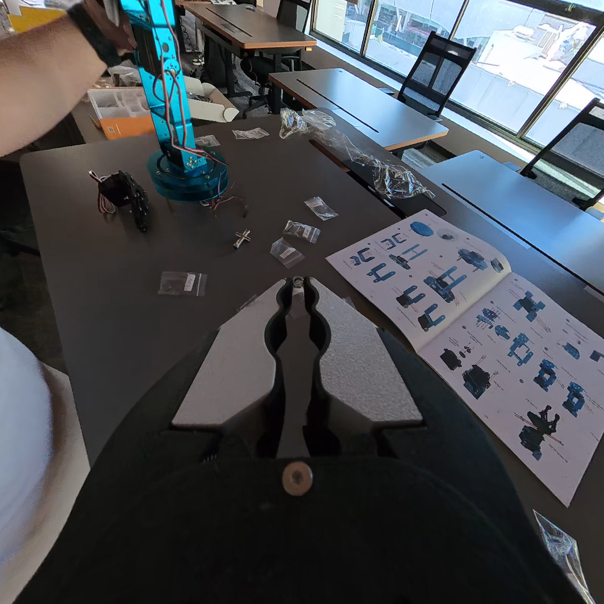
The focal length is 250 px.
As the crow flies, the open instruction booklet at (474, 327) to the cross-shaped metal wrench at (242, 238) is 0.39 metres.
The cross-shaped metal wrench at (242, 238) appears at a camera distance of 0.43 metres.
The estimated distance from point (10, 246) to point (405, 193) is 2.08 metres.
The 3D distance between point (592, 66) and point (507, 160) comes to 0.77 metres.
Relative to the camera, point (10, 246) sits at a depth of 1.44 metres.
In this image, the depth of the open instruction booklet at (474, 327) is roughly 0.38 metres.
